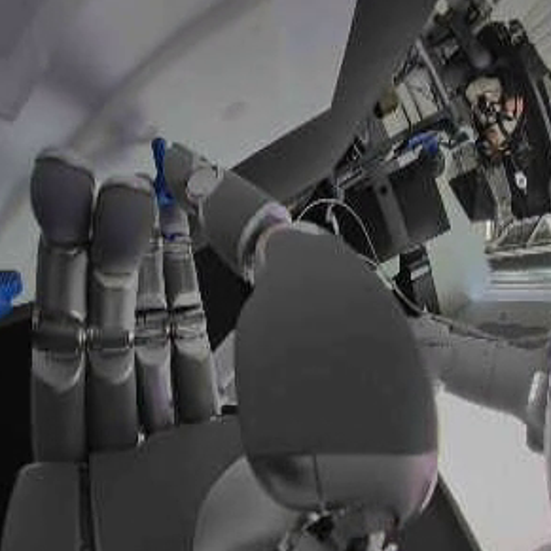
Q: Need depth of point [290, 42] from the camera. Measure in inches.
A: It's about 4.5 in away.
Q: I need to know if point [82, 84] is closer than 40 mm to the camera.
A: No
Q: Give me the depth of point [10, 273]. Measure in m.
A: I'd estimate 0.129 m.
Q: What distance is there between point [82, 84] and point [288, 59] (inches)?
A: Roughly 4.3 in.
